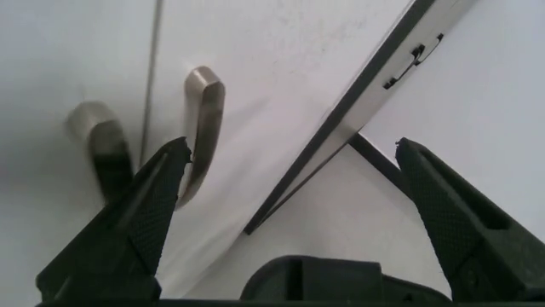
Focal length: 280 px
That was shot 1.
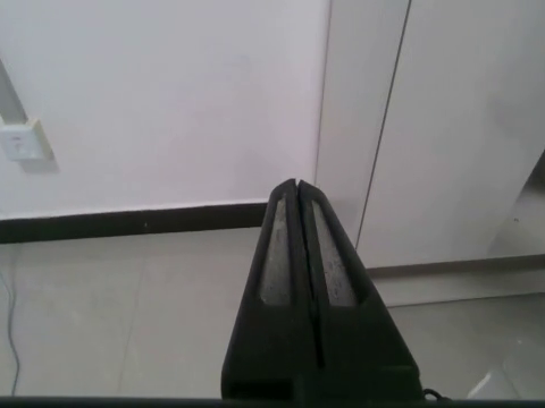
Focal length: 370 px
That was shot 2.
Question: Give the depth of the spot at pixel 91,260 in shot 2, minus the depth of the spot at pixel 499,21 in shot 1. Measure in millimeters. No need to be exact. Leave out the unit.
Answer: 182

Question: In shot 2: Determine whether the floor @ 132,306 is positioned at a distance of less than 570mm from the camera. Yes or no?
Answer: No.

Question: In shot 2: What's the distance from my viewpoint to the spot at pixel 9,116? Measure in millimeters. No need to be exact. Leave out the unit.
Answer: 697

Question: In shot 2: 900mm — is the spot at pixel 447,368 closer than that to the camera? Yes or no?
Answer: Yes.

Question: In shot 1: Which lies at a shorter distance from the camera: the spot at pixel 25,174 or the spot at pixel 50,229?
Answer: spot at pixel 25,174

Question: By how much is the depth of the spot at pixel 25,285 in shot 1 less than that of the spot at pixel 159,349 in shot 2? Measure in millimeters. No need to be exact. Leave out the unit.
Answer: 583

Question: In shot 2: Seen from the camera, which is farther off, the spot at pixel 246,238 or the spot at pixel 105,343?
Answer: spot at pixel 246,238

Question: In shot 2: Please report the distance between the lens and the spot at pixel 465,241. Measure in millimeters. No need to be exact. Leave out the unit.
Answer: 692

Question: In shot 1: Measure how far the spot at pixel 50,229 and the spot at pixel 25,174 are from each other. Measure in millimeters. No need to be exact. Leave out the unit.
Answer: 41

